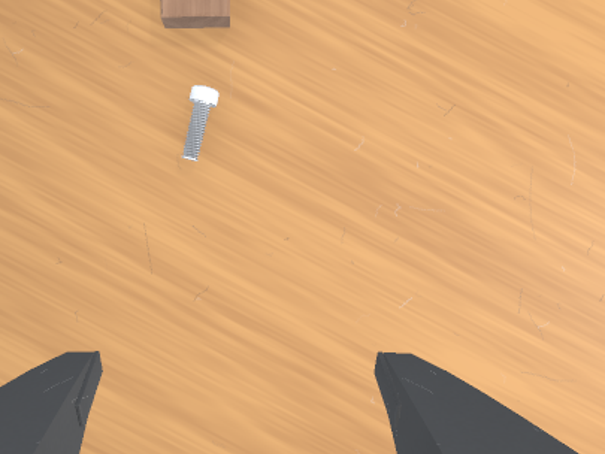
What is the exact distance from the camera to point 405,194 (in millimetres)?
278

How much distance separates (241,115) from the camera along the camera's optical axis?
26.1 centimetres

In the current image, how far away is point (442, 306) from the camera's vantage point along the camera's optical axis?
286 millimetres

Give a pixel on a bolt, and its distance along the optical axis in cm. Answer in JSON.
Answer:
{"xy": [199, 118], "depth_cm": 24.7}

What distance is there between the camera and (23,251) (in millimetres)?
248

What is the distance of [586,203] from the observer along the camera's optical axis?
29.4 centimetres

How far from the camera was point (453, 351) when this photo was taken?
28.8cm

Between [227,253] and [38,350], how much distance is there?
0.121 metres

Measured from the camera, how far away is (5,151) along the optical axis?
243 mm

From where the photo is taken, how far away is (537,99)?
28.6 centimetres

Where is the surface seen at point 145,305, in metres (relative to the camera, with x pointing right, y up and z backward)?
(-0.090, -0.044, -0.261)

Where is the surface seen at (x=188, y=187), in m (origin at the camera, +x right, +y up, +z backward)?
(-0.066, 0.023, -0.260)
